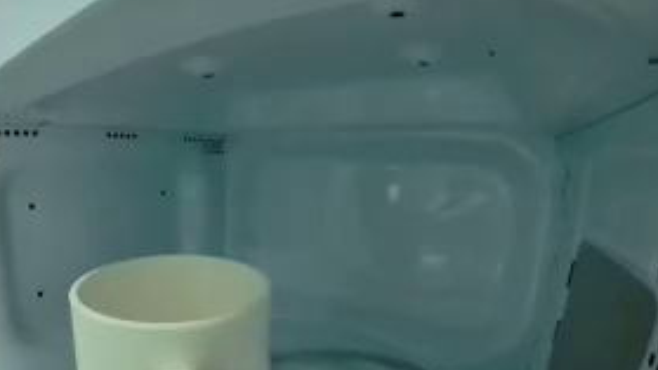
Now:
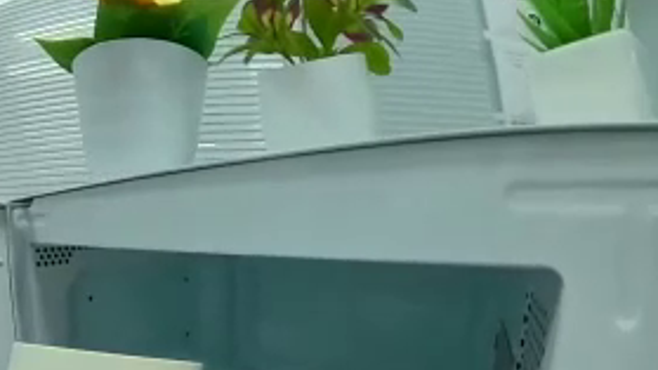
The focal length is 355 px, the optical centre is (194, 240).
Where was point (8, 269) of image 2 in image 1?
out of view
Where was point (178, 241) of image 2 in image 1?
[54, 3]
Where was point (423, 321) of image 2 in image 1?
[458, 249]
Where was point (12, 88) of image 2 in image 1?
out of view
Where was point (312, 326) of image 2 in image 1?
[316, 253]
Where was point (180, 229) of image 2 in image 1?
out of view
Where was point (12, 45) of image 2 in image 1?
out of view
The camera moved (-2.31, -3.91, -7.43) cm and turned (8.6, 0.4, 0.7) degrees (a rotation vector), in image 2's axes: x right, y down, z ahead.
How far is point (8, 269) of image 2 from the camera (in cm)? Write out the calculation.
Match in image 1: out of view, so can't triangulate
Depth by eye ~ 23.8 cm
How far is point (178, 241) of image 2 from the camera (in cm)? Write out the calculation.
Match in image 1: (54, 3)
Lens distortion: too large to triangulate
Depth by eye ~ 14.3 cm
